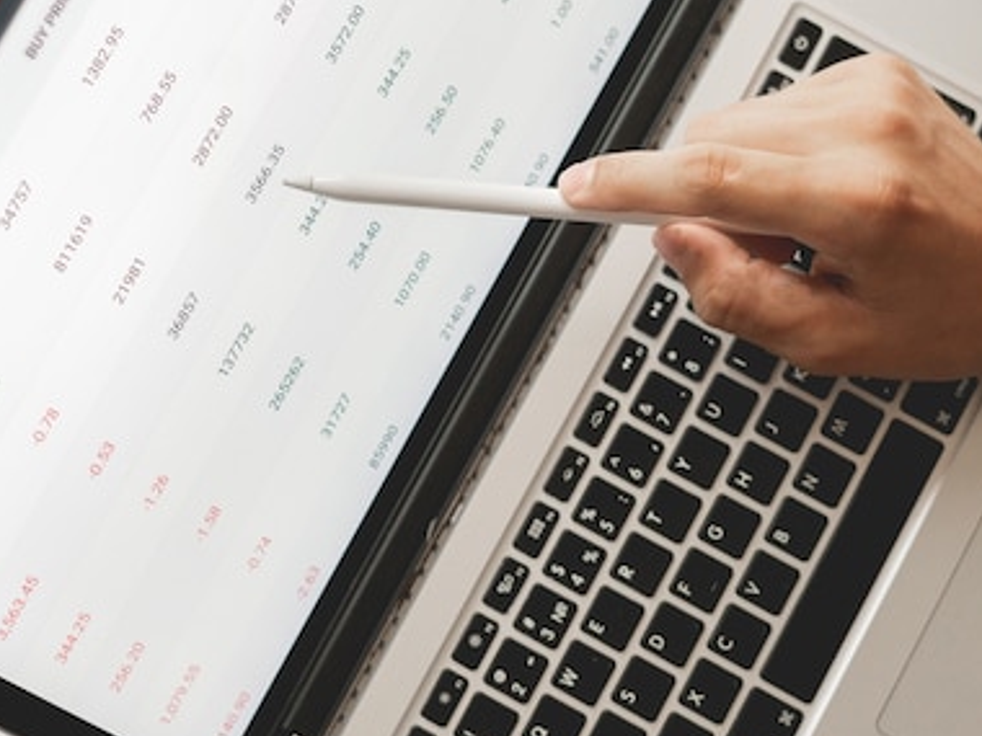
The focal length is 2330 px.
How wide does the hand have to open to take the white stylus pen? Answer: approximately 0.8 cm
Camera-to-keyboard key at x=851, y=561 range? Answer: approximately 74.6 cm
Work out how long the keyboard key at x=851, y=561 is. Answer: approximately 9.3 cm
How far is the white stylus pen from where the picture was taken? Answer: approximately 69.0 cm
